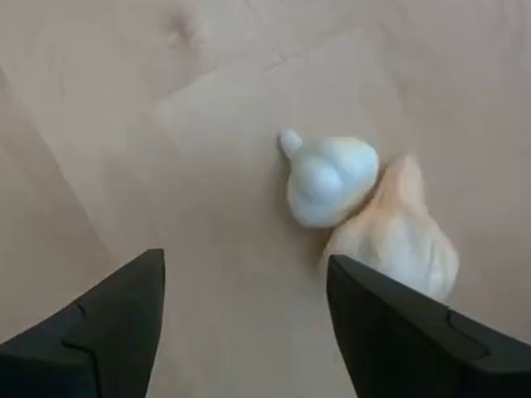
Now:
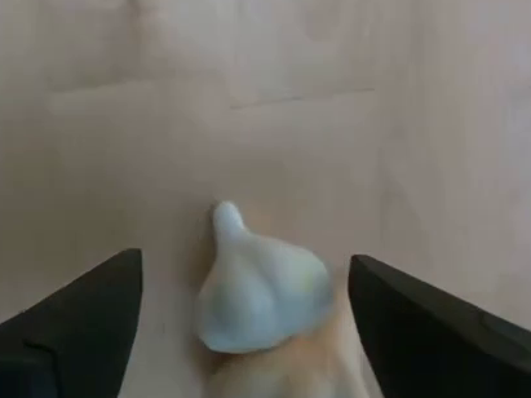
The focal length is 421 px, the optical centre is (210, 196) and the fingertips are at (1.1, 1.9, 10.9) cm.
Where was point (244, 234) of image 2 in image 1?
[303, 146]
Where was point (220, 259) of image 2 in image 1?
[293, 164]
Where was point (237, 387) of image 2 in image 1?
[337, 243]
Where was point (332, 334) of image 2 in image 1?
[394, 181]
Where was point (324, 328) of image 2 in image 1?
[386, 185]
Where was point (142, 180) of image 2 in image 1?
[226, 135]
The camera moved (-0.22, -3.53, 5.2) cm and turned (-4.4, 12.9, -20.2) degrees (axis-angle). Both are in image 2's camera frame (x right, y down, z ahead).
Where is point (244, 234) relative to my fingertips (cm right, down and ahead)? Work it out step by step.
Same point in image 1: (303, 146)
Lens distortion: small
With the camera's turn undone = (303, 146) rotated by (4.4, -12.9, 20.2) degrees = (226, 134)
Parallax in y = 134 - 234 = -100 px
Pixels from centre = 134 - 196 = -62 px
Depth = (focal length × move down - pixels from centre × move ahead) / parallax = (421 × (-3.53) - (-62) × 5.2) / (-100) = (-1486.13 - (-322.4)) / (-100) = -1163.73 / (-100) = 11.6 cm
Right of the camera = (x - centre x) × depth / focal length = (244 - 210) × 11.6 / 421 = 0.9 cm
Down from the camera = (y - centre y) × depth / focal length = (234 - 196) × 11.6 / 421 = 1.0 cm
From the fingertips = (right, down, depth) - fingertips = (0.9, 1.0, 11.6) - (1.1, 1.9, 10.9) = (-0.2, -0.9, 0.7) cm
If I closed now, would that point be between the fingertips? maybe
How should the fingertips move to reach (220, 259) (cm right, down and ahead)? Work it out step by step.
Same point in image 1: (293, 164)
Lens distortion: small
With the camera's turn undone = (293, 164) rotated by (4.4, -12.9, 20.2) degrees = (211, 147)
Parallax in y = 147 - 259 = -112 px
Pixels from centre = 147 - 196 = -49 px
Depth = (focal length × move down - pixels from centre × move ahead) / parallax = (421 × (-3.53) - (-49) × 5.2) / (-112) = (-1486.13 - (-254.8)) / (-112) = -1231.33 / (-112) = 11.0 cm
Right of the camera = (x - centre x) × depth / focal length = (220 - 210) × 11.0 / 421 = 0.3 cm
Down from the camera = (y - centre y) × depth / focal length = (259 - 196) × 11.0 / 421 = 1.6 cm
From the fingertips = (right, down, depth) - fingertips = (0.3, 1.6, 11.0) - (1.1, 1.9, 10.9) = (-0.8, -0.3, 0.1) cm
If I closed now, would that point be between the fingertips? yes
